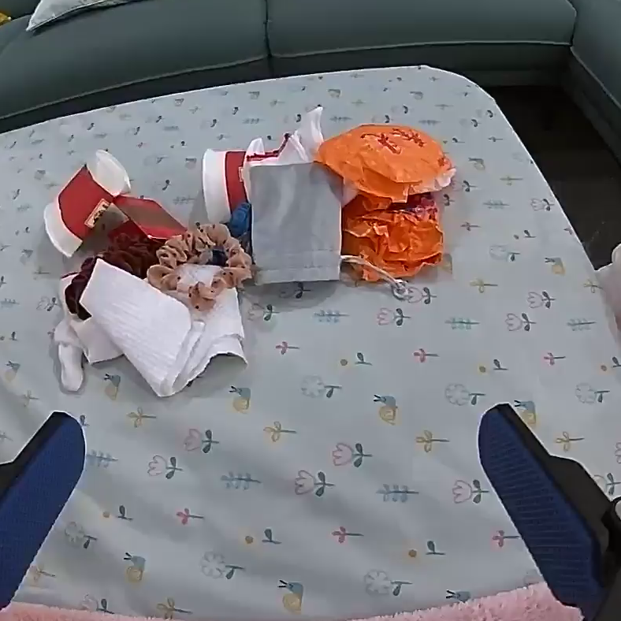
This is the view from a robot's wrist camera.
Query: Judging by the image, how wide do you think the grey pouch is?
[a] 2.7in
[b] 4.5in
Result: a
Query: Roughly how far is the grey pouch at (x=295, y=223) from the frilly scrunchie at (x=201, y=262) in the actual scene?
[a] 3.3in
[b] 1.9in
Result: a
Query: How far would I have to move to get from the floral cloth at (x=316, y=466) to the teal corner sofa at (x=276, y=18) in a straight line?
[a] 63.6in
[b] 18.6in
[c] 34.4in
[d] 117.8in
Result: c
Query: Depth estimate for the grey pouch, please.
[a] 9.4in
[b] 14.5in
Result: b
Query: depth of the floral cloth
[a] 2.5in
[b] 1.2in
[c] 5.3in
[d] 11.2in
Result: d
